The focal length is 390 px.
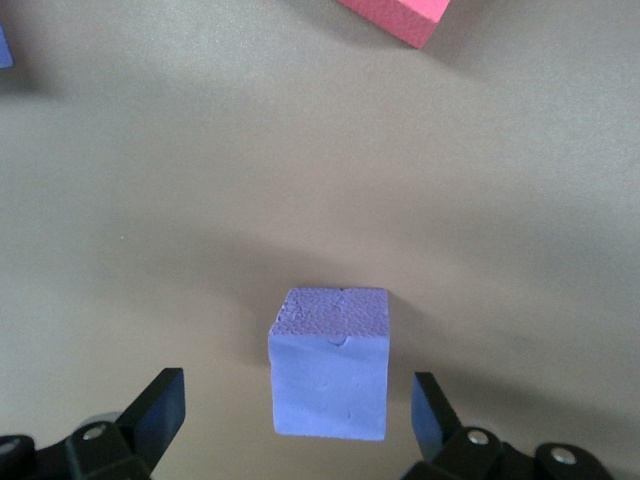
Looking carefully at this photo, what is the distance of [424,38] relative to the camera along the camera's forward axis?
6.75 inches

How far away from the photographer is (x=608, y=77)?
18.4 cm

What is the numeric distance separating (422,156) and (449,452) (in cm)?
14.9

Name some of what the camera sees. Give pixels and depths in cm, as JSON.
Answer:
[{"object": "purple block", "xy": [330, 362], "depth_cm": 18.5}]

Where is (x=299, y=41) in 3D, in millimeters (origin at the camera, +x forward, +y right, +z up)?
(197, -12, 104)

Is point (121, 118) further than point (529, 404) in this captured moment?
No

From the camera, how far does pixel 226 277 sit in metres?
0.243

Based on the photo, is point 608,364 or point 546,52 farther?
point 608,364

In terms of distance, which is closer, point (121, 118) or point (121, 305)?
point (121, 118)

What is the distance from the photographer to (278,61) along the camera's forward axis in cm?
20.1

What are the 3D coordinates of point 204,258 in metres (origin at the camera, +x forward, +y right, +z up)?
(0.241, -0.074, -0.009)

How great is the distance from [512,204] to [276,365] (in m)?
0.150

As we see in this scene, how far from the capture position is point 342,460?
275 millimetres

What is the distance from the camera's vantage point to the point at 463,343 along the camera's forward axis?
9.27 inches

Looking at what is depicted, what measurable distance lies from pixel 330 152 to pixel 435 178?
2.31 inches

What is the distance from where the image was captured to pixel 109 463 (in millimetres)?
88

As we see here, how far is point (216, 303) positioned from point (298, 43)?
6.31 inches

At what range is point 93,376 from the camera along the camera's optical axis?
11.08 inches
